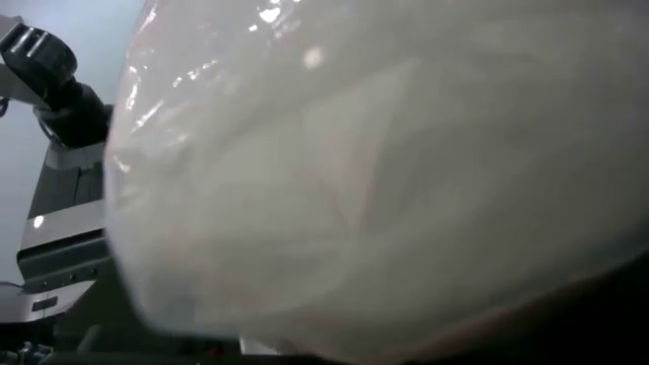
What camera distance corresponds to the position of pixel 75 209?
0.419 m

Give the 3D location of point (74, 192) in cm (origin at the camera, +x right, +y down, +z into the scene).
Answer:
(-33.5, 1.3, 44.4)

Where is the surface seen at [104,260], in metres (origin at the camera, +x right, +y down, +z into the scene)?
(-0.267, 0.095, 0.404)

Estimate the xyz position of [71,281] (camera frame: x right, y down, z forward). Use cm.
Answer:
(-29.7, 11.7, 38.8)

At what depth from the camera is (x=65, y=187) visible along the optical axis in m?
0.450

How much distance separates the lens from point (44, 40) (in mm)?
408

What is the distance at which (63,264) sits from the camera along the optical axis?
397 millimetres

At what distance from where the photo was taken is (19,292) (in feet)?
1.238

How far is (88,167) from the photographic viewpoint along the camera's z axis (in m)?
0.470

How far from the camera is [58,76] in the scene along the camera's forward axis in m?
0.421

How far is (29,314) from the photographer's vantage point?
1.178 feet

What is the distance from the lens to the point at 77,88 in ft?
1.485
